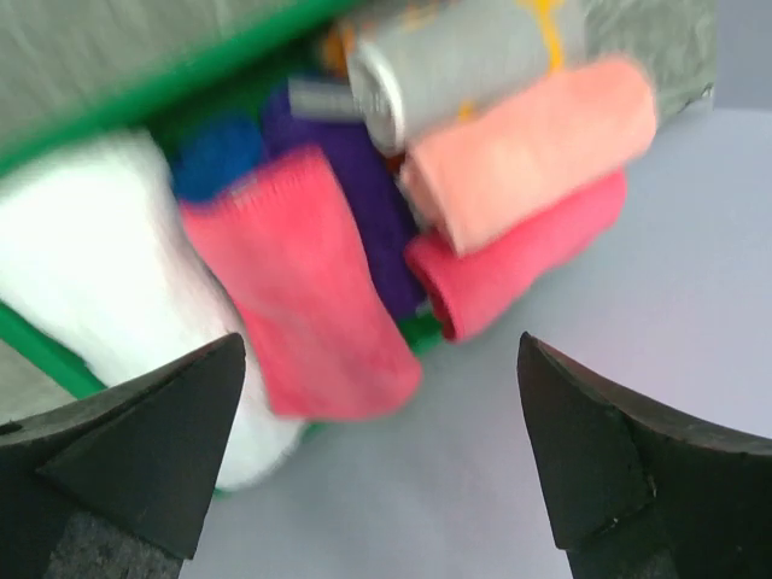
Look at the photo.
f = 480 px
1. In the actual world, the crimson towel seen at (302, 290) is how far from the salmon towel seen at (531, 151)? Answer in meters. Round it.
0.14 m
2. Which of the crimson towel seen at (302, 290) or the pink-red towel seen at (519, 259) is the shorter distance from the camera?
the crimson towel
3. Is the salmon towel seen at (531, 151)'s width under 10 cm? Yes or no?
yes
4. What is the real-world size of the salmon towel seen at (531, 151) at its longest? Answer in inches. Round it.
6 in
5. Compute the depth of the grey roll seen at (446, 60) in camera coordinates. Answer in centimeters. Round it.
24 cm
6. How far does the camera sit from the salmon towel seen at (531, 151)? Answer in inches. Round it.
10 in
